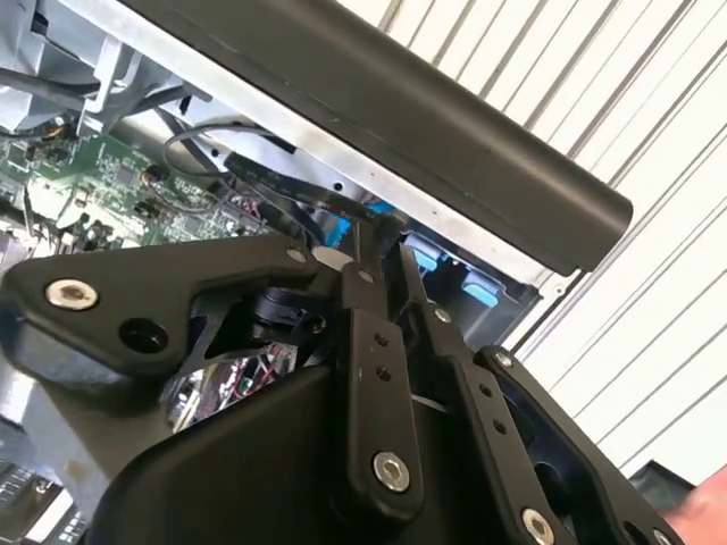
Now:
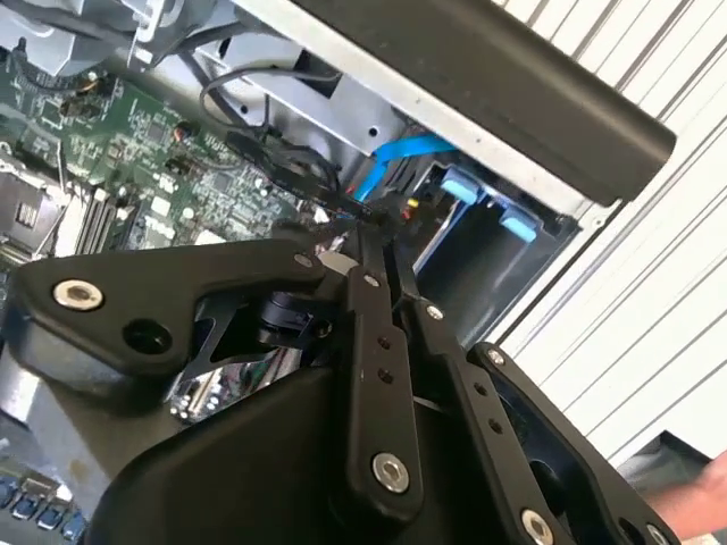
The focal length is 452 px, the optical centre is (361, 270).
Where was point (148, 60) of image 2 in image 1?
[98, 128]
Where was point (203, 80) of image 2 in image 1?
[172, 124]
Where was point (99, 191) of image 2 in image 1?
[66, 235]
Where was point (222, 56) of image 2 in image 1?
[183, 112]
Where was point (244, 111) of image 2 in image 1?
[215, 155]
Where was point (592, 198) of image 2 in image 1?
[551, 268]
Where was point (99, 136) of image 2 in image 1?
[66, 179]
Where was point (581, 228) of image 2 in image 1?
[541, 296]
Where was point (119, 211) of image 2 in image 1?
hidden
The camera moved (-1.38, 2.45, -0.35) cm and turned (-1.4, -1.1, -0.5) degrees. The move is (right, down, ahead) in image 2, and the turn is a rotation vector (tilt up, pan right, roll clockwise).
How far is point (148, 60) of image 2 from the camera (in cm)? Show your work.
Match in image 1: (98, 128)
Lens distortion: small
Corrected for the turn = (98, 128) rotated by (1.4, 1.1, 0.5) degrees = (109, 115)
Disparity in y = 115 - 60 = 55 px
Pixels from centre = 115 - 270 = -155 px
Depth = (focal length · move down - pixels from centre · move ahead) / disparity = (452 · 2.45 - (-155) · (-0.35)) / 55 = (1107.4 - 54.25) / 55 = 1053.15 / 55 = 19.1 cm
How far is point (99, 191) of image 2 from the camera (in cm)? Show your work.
Match in image 1: (66, 235)
Lens distortion: small
Corrected for the turn = (66, 235) rotated by (1.4, 1.1, 0.5) degrees = (78, 222)
Disparity in y = 222 - 191 = 31 px
Pixels from centre = 222 - 270 = -48 px
Depth = (focal length · move down - pixels from centre · move ahead) / disparity = (452 · 2.45 - (-48) · (-0.35)) / 31 = (1107.4 - 16.8) / 31 = 1090.6 / 31 = 35.2 cm
